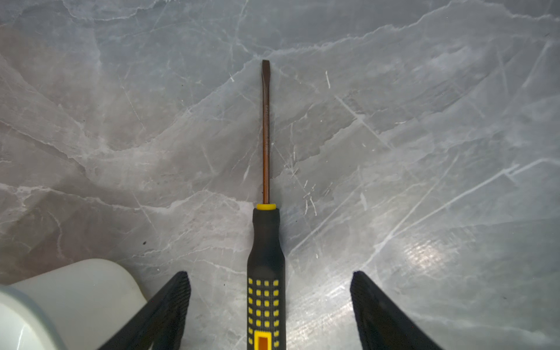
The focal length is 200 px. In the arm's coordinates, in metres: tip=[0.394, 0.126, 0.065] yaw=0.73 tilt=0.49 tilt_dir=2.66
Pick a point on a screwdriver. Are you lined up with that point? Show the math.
Screwdriver: pixel (265, 261)
Where the gripper would land: (282, 250)
Offset right in the image: about -0.010 m
Offset up in the image: about -0.003 m
Image right, in the arm's axes = (cos(yaw), sin(yaw)) = (cos(0.73), sin(0.73)) = (0.745, 0.667)
Image up, in the arm's axes = (-sin(yaw), cos(yaw)) = (-0.667, 0.745)
Move = offset right * image right + offset up * image up = -0.010 * (0.745, 0.667) + (-0.003) * (-0.667, 0.745) = (-0.005, -0.009) m
Target = tip + move = (0.394, 0.126) + (-0.005, -0.009) = (0.389, 0.117) m
Distance to move = sqrt((-0.005)^2 + (-0.009)^2) = 0.010 m
Lined up (within 0.02 m)? 0.010 < 0.02, so yes
